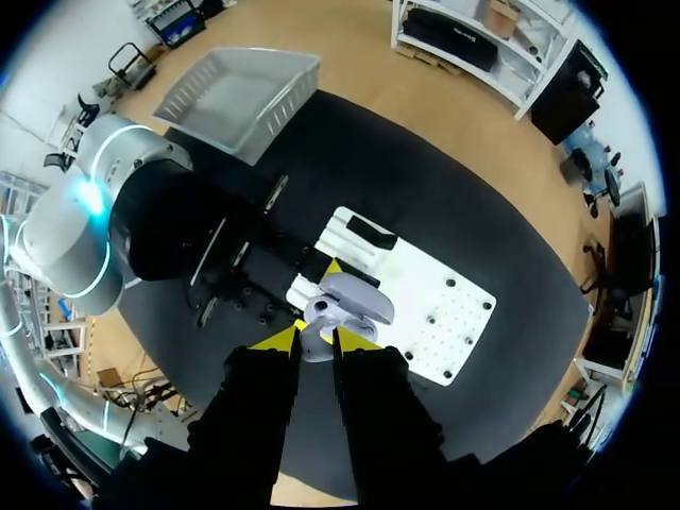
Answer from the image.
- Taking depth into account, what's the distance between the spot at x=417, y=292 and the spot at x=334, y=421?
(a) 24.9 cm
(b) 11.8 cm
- a
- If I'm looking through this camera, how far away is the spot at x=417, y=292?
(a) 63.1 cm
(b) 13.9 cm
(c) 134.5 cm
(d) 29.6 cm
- d
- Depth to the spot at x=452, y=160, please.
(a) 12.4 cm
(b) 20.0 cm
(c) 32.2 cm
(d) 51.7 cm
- c
